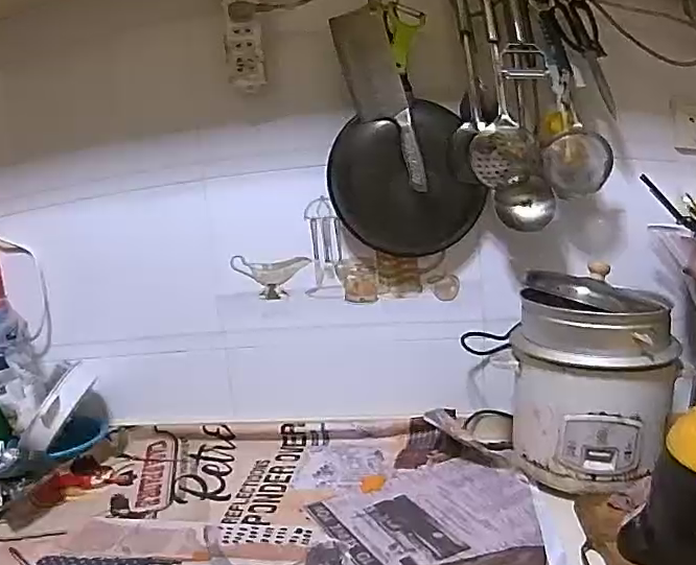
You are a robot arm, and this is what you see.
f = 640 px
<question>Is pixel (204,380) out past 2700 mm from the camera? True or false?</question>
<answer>false</answer>
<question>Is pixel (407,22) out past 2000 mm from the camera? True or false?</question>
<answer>false</answer>
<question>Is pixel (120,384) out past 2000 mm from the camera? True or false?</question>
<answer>false</answer>
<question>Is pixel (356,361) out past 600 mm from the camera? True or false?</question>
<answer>true</answer>
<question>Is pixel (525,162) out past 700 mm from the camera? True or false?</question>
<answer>true</answer>
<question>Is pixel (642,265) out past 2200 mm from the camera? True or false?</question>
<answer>false</answer>
